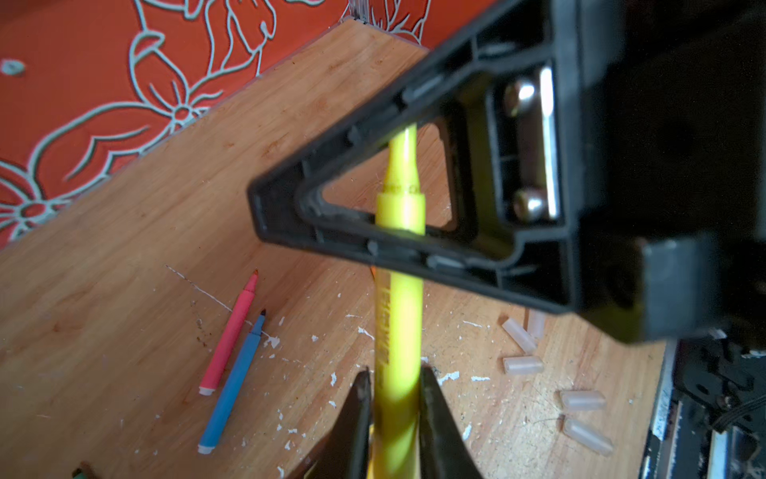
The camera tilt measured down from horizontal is 63°.
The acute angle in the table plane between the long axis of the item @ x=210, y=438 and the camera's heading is 16°.
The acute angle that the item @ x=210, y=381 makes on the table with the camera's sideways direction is 79°.
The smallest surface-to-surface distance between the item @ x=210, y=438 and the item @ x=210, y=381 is 10mm.
